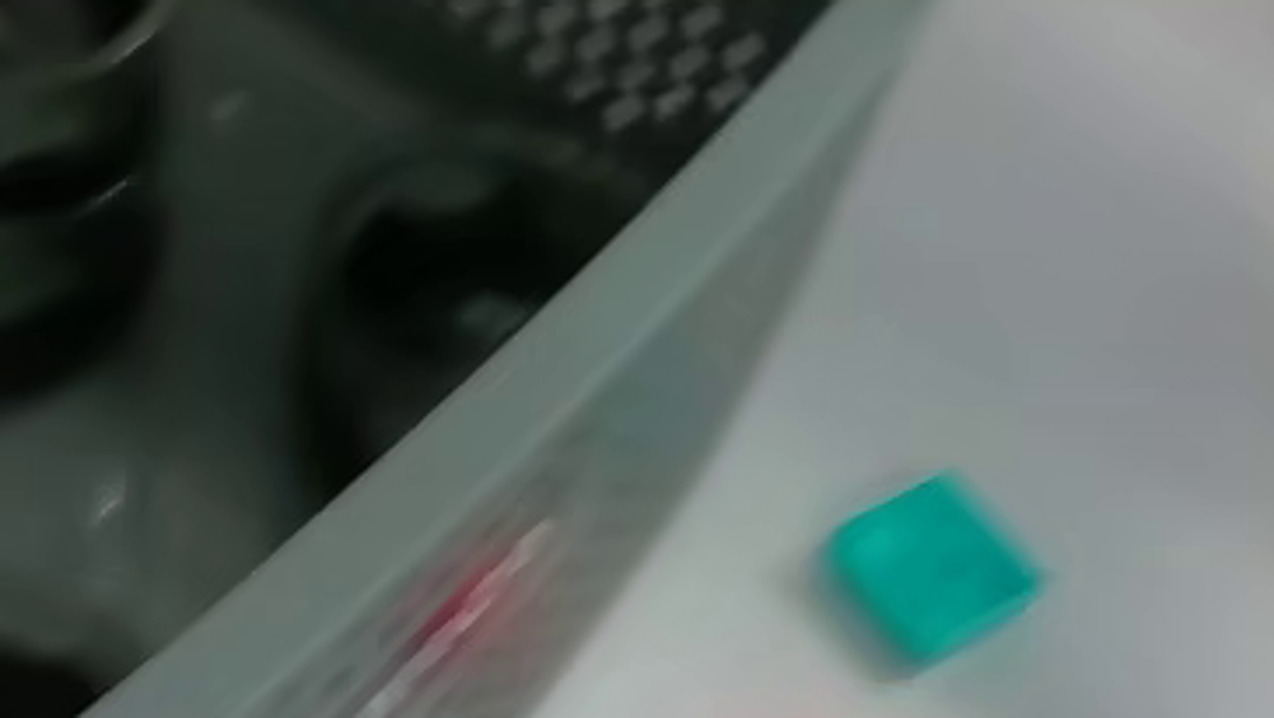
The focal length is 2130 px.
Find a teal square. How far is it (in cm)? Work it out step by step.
Location: (936, 572)
Edges: (879, 508), (986, 633)
Apparent span = √((986 − 879)² + (633 − 508)²) = 165 px
Real span ≈ 3.3 cm
Depth = focal length × real span ÷ apparent span = 2130 × 3.3 ÷ 165 = 42.6 cm
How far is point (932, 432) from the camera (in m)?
0.45
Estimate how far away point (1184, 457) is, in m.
0.47
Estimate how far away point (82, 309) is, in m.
0.39
